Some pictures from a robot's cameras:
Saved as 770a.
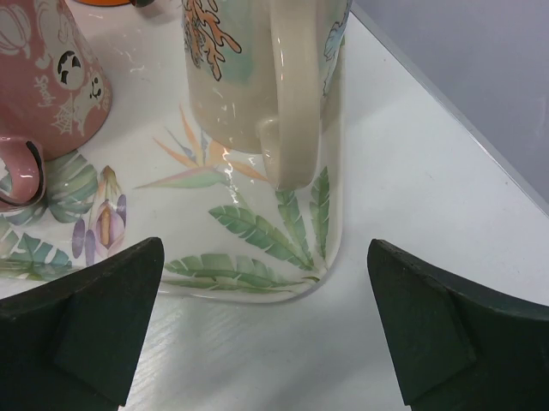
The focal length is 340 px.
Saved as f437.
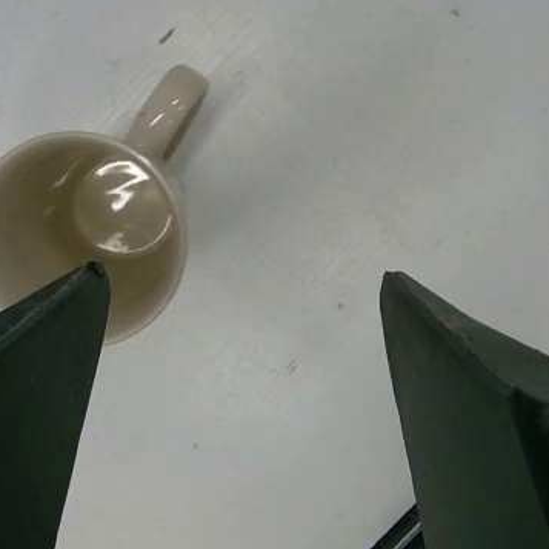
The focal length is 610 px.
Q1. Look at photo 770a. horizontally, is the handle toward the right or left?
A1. Left.

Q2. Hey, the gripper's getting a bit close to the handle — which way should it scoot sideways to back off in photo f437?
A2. Right.

